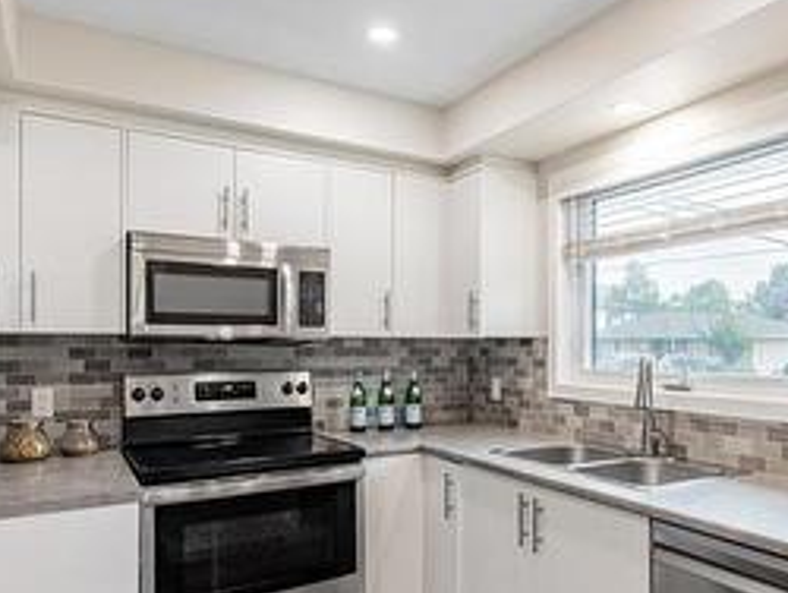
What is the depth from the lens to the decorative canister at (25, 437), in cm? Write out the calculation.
Opposite edges: (0, 446), (52, 446)
Real size across the view ~ 19.1 cm
Size in the image = 52 - 0 = 52 px
Focal length ~ 640 px
Distance from the camera = focal length * real size / size in the image = 640 * 19.1 / 52 = 235.1 cm
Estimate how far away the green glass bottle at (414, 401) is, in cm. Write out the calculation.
Opposite edges: (413, 374), (413, 429)
Real size across the view ~ 27.7 cm
Size in the image = 429 - 374 = 55 px
Distance from the camera = focal length * real size / size in the image = 640 * 27.7 / 55 = 322.3 cm
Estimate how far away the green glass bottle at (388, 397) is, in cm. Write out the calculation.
Opposite edges: (384, 373), (387, 429)
Real size across the view ~ 28.1 cm
Size in the image = sqrt((387 - 384)**2 + (429 - 373)**2) = 56 px
Distance from the camera = focal length * real size / size in the image = 640 * 28.1 / 56 = 321.1 cm
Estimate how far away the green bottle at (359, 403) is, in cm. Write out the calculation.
Opposite edges: (359, 375), (358, 432)
Real size across the view ~ 27.8 cm
Size in the image = sqrt((359 - 358)**2 + (432 - 375)**2) = 57 px
Distance from the camera = focal length * real size / size in the image = 640 * 27.8 / 57 = 312.1 cm
